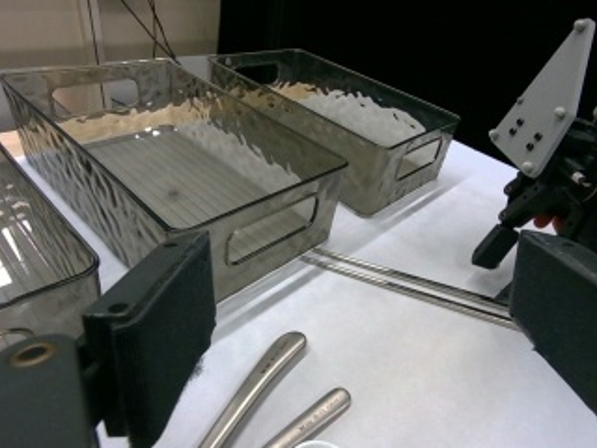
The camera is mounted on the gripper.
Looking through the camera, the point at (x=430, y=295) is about 313 mm away.
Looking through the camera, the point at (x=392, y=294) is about 312 mm away.
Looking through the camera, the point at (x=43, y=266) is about 290 mm away.
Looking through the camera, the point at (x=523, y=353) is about 278 mm away.
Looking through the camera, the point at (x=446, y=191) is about 456 mm away.
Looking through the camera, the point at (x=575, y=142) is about 223 mm away.
